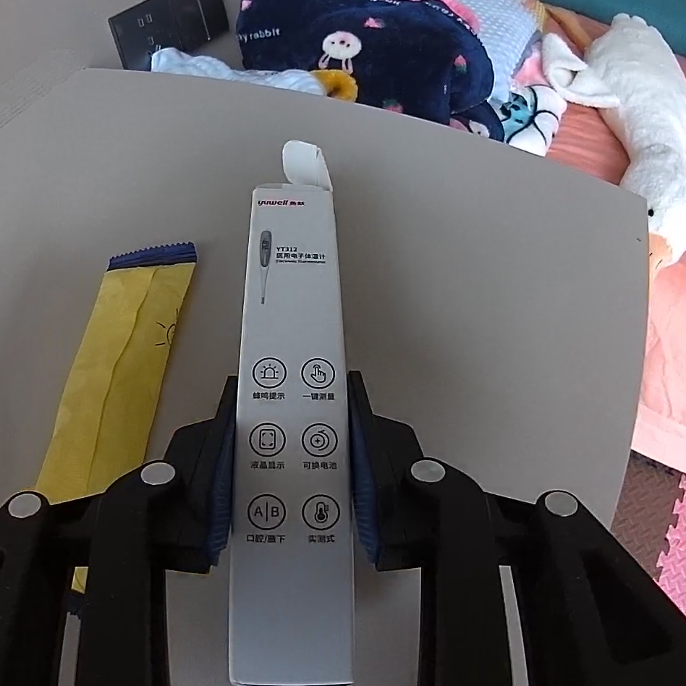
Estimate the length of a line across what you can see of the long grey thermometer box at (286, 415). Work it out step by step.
Actual span ≈ 2.6 cm
Edge pixels: (236, 417), (349, 414)
Span in the image = √((349 - 236)² + (417 - 414)²) = 113 px
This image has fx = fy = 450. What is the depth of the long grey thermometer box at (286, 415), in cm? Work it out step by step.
Depth = focal length × actual span / span in the image = 450 × 2.6 / 113 = 10.4 cm
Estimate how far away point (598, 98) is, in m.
0.645
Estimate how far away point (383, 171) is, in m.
0.221
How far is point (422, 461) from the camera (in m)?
0.080
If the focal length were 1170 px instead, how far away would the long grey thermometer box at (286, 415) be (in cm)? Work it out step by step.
Depth = focal length × actual span / span in the image = 1170 × 2.6 / 113 = 26.9 cm
